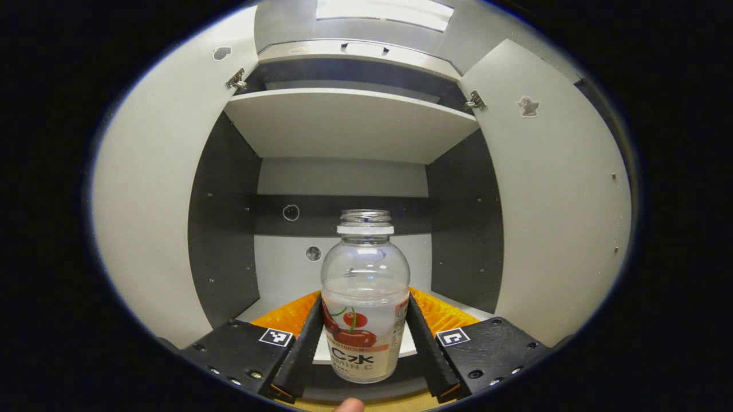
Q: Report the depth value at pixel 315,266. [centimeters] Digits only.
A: 41.5
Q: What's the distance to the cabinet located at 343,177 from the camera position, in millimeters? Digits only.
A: 459
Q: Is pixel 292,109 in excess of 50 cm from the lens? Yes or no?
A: No.
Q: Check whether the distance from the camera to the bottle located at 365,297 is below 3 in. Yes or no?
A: No.
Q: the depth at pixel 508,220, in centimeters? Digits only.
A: 24.3
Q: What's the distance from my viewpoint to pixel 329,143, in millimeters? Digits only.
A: 385
